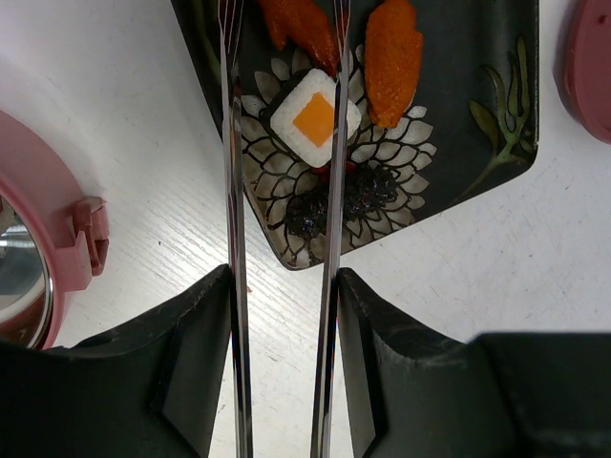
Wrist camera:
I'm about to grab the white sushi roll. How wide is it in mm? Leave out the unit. 34
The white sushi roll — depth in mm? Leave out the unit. 193
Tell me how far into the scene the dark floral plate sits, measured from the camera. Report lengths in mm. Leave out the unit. 246
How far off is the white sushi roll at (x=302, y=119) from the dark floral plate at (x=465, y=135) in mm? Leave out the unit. 121
